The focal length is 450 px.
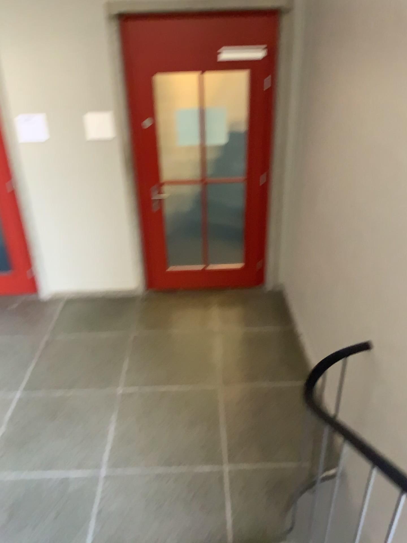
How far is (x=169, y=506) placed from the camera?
8.06 feet

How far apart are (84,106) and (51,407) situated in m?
2.31

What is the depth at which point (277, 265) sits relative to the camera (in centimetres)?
422

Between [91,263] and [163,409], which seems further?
[91,263]

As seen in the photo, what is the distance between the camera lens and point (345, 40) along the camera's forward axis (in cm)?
236

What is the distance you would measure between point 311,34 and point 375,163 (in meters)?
1.52

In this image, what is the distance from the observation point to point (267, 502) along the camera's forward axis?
8.07 ft

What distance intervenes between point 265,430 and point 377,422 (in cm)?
97

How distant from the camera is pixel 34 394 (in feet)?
10.6

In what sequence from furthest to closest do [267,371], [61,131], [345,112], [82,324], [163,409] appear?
[82,324]
[61,131]
[267,371]
[163,409]
[345,112]

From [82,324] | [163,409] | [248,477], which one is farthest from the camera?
[82,324]

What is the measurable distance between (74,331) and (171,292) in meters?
1.01

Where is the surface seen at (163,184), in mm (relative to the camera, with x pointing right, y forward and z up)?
(-364, 3988, 756)

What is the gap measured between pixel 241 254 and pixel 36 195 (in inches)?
76.1

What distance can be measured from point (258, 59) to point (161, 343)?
2.40m

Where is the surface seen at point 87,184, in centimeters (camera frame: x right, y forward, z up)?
(-102, 389, 74)

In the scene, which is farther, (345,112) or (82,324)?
(82,324)

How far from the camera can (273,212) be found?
4.11m

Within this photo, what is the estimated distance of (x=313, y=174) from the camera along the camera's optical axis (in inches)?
121

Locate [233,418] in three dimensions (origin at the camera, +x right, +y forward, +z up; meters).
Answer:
(0.19, 3.00, -0.99)

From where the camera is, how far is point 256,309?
419 cm

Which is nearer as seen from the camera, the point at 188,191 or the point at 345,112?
the point at 345,112

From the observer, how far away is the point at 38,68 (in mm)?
3439
